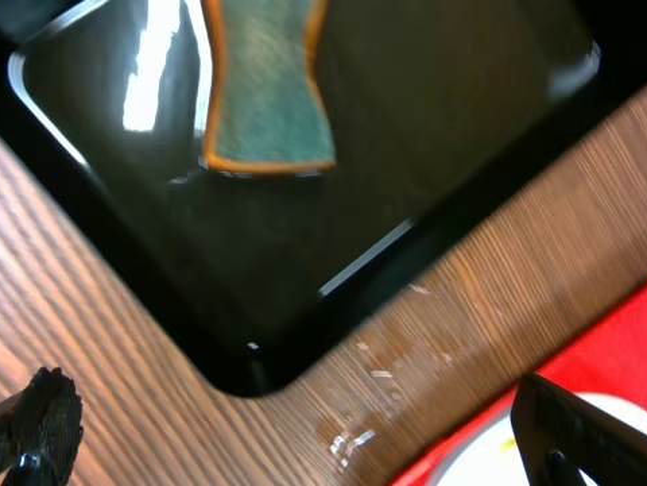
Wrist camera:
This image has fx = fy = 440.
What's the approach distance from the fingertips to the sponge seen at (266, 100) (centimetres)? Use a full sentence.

In the pointing direction, the distance still to close between the jaws and the sponge seen at (266, 100) is 11.2 centimetres.

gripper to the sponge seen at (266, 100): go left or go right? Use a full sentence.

In this image, the sponge seen at (266, 100) sits on the gripper's left.

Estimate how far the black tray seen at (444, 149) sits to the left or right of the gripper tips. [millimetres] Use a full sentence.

Laterally, the black tray seen at (444, 149) lies away from the gripper tips by 77 millimetres to the right.

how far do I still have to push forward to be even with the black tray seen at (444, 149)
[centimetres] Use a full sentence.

The fingertips would draw even with the black tray seen at (444, 149) after a forward move of 15.5 centimetres.

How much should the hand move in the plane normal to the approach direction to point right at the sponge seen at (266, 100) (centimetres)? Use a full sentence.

The in-plane displacement from the gripper axis to the sponge seen at (266, 100) amounts to 1.2 centimetres to the left and 4.7 centimetres up.

